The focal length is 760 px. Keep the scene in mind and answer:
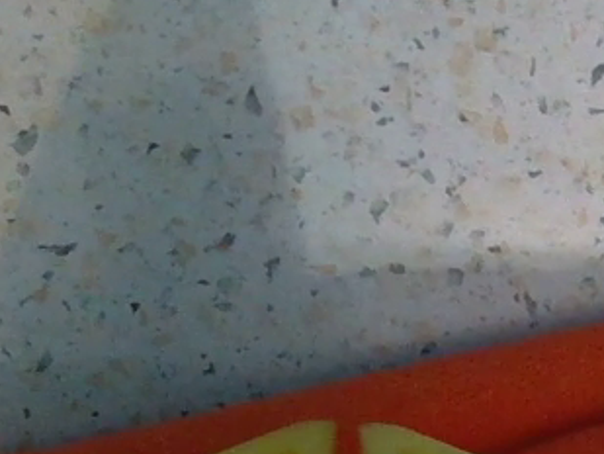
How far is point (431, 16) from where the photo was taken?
0.119 meters

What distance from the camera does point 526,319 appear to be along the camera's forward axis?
0.416ft

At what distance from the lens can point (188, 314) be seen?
119 millimetres

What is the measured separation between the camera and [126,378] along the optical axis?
11.8 cm

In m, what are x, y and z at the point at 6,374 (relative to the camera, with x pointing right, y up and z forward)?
(-0.044, -0.022, 0.116)

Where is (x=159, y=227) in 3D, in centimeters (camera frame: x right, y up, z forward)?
(-2.1, 0.0, 11.7)

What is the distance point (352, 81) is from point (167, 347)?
5.0 centimetres

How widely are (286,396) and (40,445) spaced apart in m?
0.038

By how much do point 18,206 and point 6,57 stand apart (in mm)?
22

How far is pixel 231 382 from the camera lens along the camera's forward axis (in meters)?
0.121

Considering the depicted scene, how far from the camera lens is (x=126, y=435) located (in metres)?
0.109

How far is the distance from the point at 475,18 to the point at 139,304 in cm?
6.9

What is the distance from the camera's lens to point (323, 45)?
4.62 inches

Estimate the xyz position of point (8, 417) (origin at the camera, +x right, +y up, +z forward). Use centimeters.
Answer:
(-4.3, -2.8, 11.6)

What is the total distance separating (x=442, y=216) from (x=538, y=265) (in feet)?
0.062

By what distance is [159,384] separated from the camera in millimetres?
119

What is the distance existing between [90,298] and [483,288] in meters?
0.062

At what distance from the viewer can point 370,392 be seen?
0.113 meters
